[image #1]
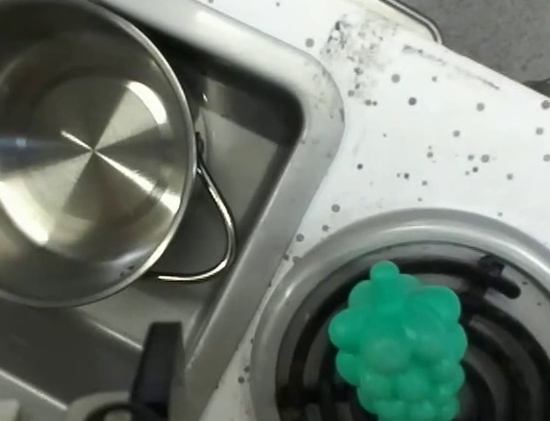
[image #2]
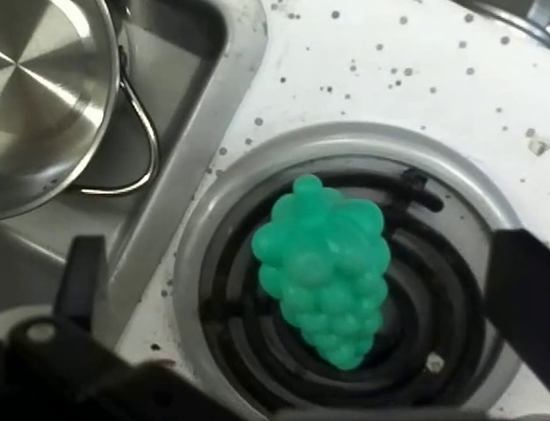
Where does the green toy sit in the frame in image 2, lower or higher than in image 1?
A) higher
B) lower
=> A)
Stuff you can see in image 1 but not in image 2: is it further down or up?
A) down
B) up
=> B)
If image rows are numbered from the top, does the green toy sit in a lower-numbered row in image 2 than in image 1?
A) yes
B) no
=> A)
